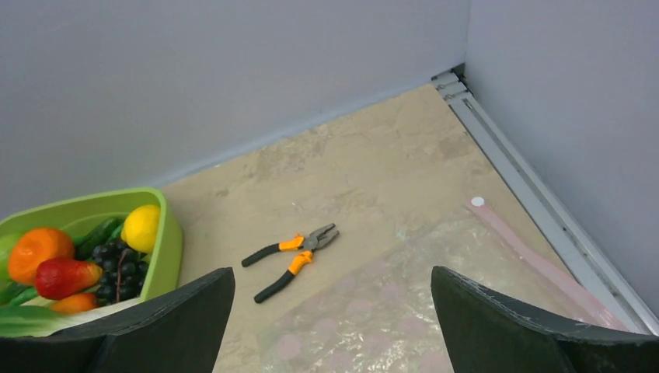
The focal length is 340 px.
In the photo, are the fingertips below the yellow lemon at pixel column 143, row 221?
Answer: Yes.
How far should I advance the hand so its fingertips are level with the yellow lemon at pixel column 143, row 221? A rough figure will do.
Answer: Around 237 mm to go.
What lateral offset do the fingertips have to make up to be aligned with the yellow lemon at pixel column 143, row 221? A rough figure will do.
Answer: From here, 262 mm to the left.
